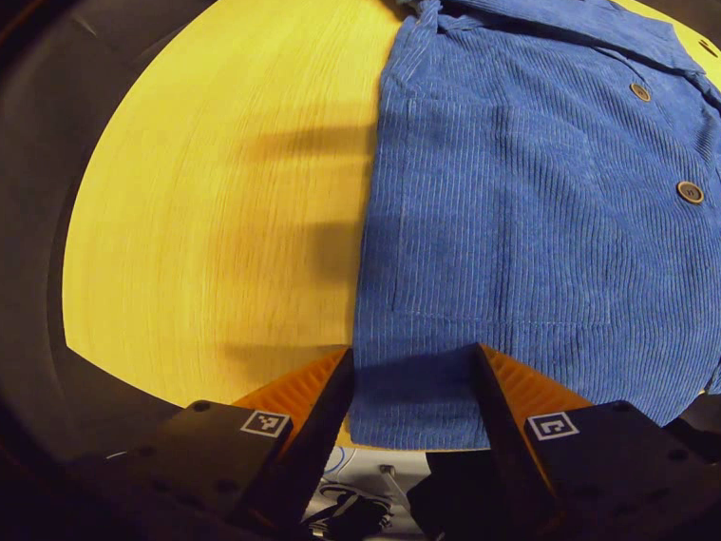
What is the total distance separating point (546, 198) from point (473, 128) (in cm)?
6.1

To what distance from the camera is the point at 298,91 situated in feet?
0.569

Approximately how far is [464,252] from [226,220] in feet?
0.449

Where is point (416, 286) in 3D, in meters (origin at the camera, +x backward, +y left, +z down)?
(-0.141, -0.026, 0.009)

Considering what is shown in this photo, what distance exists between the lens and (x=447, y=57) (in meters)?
0.154

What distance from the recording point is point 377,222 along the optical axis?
0.148m

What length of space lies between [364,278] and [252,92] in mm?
178

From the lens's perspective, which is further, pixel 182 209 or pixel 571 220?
pixel 182 209

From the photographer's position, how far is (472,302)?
0.448 feet

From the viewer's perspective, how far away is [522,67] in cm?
14.1

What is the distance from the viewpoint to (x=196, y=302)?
168 mm

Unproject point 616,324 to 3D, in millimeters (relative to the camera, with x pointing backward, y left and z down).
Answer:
(-117, -133, 36)

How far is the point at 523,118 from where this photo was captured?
138 mm

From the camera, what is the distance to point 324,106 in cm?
16.8

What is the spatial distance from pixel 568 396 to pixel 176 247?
0.228 metres

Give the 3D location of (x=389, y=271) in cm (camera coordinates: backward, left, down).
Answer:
(-14.4, -1.4, 0.1)

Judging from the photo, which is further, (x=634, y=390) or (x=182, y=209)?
(x=182, y=209)

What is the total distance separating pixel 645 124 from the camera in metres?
0.113

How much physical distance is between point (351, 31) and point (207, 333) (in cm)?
27.2
